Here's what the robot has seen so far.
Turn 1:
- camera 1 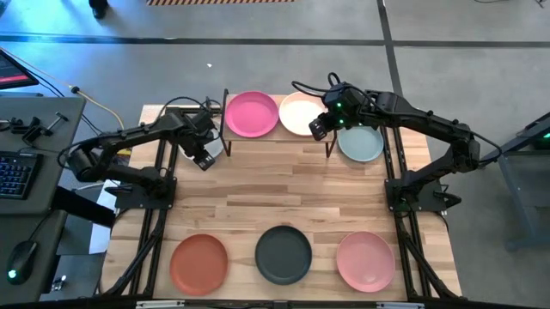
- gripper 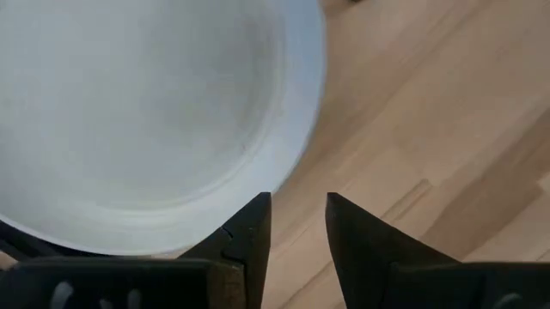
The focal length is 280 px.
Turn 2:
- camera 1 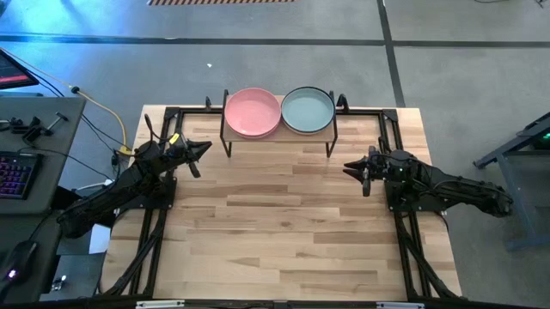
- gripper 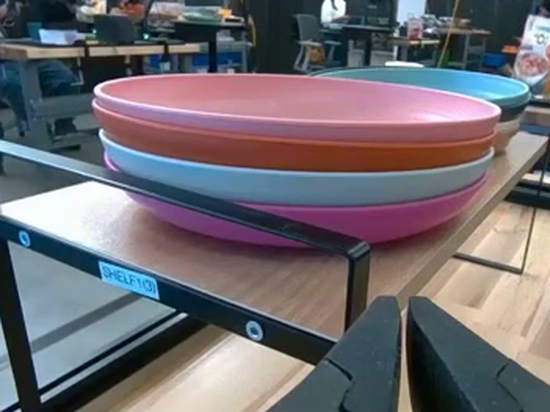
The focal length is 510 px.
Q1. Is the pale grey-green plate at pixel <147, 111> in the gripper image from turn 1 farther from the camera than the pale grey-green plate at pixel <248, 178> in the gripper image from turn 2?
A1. no

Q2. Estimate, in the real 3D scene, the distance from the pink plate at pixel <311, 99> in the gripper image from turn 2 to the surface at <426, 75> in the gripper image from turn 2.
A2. 7.7 inches

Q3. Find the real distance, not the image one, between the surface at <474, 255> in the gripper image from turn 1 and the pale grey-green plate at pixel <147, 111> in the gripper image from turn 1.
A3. 9.0 inches

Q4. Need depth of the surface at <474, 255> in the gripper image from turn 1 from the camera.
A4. 7.4 inches

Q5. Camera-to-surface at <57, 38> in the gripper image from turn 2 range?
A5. 129.4 inches

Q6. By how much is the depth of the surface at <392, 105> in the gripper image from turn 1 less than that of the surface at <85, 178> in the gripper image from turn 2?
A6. 2.2 inches

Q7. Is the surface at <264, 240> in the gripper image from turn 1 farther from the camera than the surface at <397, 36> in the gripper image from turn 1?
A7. no

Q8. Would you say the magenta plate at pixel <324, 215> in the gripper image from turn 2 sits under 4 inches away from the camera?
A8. no

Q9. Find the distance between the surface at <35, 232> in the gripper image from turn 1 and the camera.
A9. 5.6 inches

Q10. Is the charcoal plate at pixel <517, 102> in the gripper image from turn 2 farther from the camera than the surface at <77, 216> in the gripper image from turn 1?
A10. yes

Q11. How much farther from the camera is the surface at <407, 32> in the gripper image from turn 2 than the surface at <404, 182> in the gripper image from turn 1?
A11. 204.7 inches

